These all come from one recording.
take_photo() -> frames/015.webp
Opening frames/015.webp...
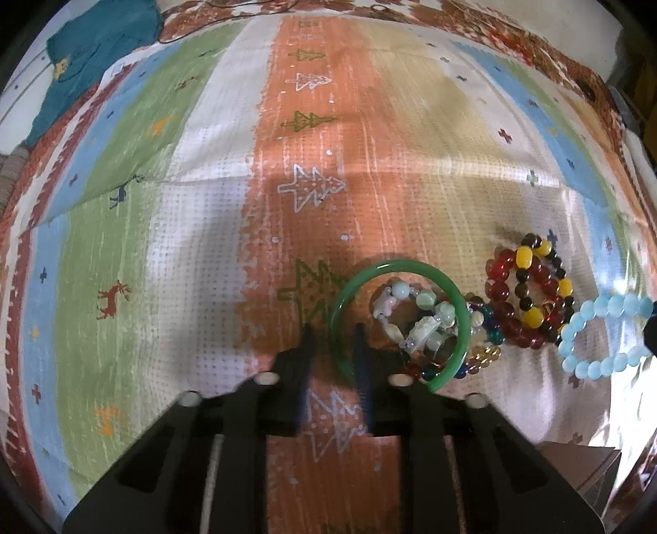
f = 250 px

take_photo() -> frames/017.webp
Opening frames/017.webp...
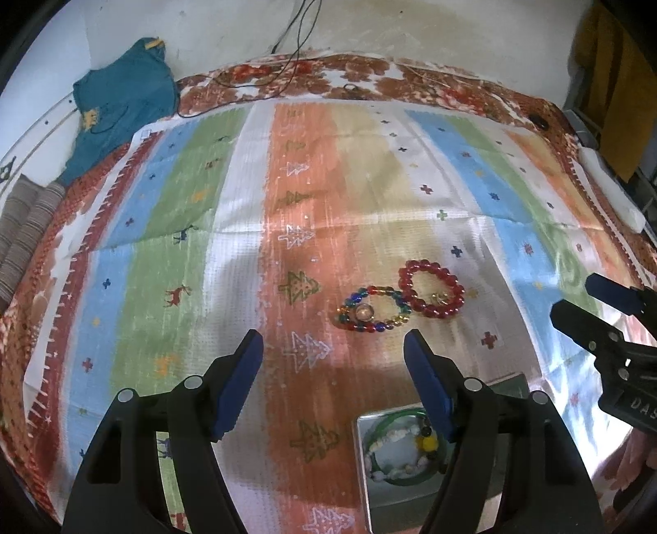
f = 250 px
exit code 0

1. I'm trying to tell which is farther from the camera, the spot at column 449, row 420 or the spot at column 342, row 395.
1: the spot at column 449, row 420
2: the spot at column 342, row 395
2: the spot at column 342, row 395
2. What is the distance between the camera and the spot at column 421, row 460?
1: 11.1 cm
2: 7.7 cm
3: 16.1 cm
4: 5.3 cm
3: 16.1 cm
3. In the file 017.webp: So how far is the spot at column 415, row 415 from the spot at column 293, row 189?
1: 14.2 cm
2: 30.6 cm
2: 30.6 cm
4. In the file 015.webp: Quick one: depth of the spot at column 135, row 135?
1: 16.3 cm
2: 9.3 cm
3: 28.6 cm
1: 16.3 cm
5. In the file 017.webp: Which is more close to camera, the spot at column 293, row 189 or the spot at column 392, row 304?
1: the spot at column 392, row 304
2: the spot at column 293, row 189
1: the spot at column 392, row 304
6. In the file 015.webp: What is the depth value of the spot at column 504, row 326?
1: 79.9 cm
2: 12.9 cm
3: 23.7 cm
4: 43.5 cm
2: 12.9 cm
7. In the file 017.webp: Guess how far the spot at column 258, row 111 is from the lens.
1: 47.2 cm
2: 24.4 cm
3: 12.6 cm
1: 47.2 cm
